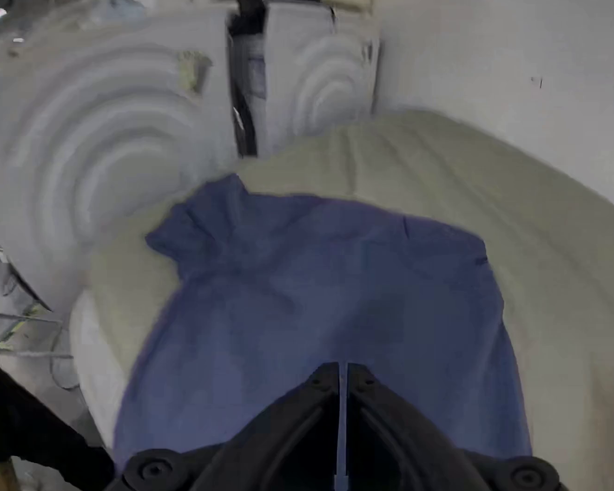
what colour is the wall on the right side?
the wall on the right is a pale grey or off-white.

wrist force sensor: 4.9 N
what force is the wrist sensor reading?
the wrist sensor is reading 4.9 N.

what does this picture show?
it shows a robot gripper's view of a dark blue piece of fabric laid out on a pale, cloth-covered surface.

In this picture, how far from the camera is pixel (225, 248)?
269 millimetres

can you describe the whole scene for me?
a piece of dark blue fabric, possibly a shirt, is spread out on a pale greenish cloth-covered surface. behind it are light panels with curved ridges, and a plain wall is on the right. the dark gripper fingers show at the bottom of the view.

What's nearer the camera in this picture, pixel (444, 168) or pixel (523, 365)?
pixel (523, 365)

Tell me how far into the scene the blue shirt at (325, 300) sits, measured from the camera.
220 millimetres

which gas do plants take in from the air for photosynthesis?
plants take in carbon dioxide for photosynthesis.

Seen from the camera, which is farther off, pixel (540, 271) or pixel (156, 75)?
pixel (156, 75)

